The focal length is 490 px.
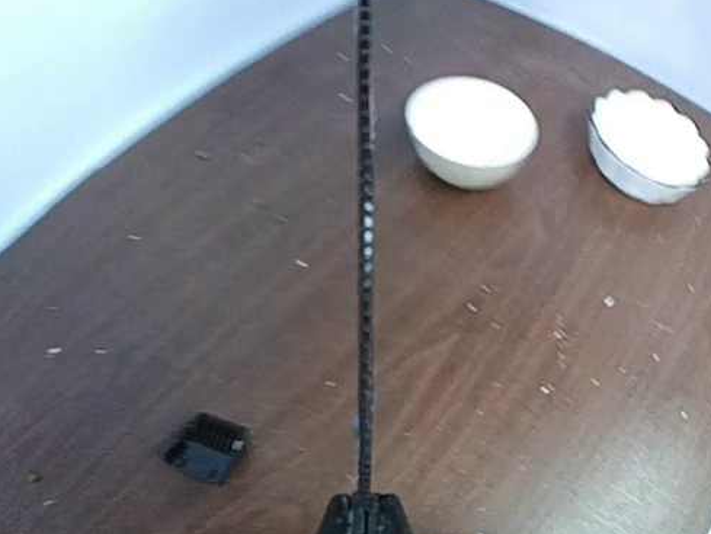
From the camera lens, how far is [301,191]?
474 mm

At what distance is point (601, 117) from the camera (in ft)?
1.474

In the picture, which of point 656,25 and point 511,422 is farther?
point 656,25

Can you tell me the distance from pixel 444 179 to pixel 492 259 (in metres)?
0.100

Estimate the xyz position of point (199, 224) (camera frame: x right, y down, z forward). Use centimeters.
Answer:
(-15.3, -4.1, 46.3)

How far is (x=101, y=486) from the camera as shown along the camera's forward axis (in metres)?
0.333

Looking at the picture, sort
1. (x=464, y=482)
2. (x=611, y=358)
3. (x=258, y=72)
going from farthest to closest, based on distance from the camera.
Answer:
1. (x=258, y=72)
2. (x=611, y=358)
3. (x=464, y=482)

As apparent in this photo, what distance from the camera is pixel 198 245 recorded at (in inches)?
17.74

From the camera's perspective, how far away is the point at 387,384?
1.206 feet

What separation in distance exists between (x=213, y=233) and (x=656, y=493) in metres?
0.449

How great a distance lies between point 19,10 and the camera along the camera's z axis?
0.369 meters

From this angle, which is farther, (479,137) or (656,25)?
(656,25)

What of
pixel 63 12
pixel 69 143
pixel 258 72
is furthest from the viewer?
pixel 258 72

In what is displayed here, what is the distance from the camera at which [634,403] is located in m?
0.339

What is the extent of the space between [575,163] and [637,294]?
15.9cm

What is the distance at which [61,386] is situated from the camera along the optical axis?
14.96 inches

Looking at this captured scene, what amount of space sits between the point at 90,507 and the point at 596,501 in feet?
1.290

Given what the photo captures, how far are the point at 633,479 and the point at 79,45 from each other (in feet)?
2.203

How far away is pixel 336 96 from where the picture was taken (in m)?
0.550

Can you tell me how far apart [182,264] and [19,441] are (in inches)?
9.11

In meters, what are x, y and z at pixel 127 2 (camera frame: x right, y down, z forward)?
(-0.258, -0.298, 0.457)

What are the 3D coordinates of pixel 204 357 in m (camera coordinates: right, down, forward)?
(-0.126, 0.075, 0.389)
